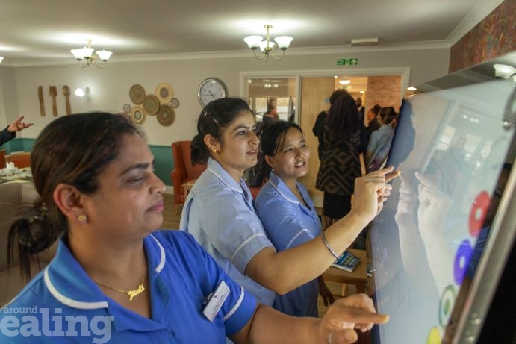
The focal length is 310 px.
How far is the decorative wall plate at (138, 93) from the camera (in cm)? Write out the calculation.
Edges: (137, 84), (137, 105)
True size ≈ 38.3 cm
Size in pixels = 105 - 84 = 21 px
Depth = focal length · true size / size in pixels = 310 · 38.3 / 21 = 565.4 cm
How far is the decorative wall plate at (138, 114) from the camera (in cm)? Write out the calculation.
Edges: (138, 106), (138, 123)
True size ≈ 31.5 cm
Size in pixels = 123 - 106 = 17 px
Depth = focal length · true size / size in pixels = 310 · 31.5 / 17 = 574.4 cm
